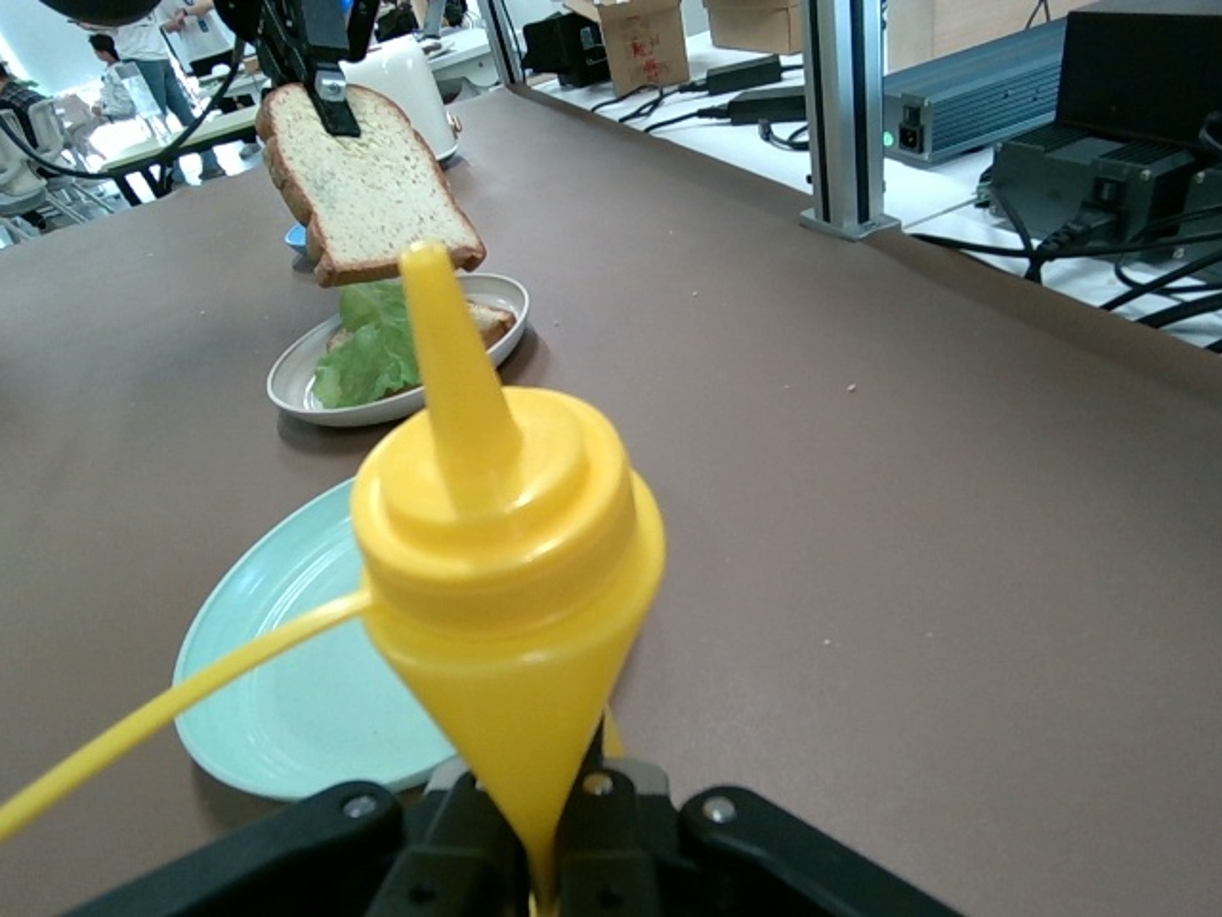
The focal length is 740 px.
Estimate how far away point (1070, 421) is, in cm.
34.2
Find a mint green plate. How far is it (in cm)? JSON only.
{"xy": [319, 717], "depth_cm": 29.5}
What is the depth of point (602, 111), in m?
1.159
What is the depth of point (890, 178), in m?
0.659
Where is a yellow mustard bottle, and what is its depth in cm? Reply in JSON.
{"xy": [506, 524], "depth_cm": 8.7}
